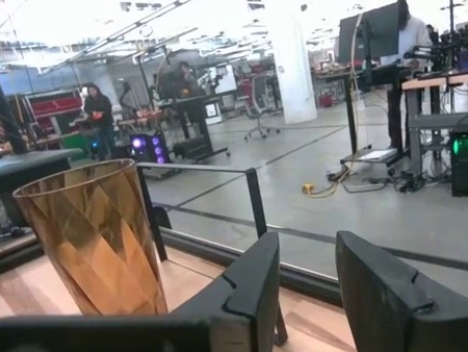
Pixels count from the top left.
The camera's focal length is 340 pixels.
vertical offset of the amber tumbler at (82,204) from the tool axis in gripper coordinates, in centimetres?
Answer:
Down by 4.6 cm.
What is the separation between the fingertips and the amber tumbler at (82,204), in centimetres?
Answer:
20.8 cm.
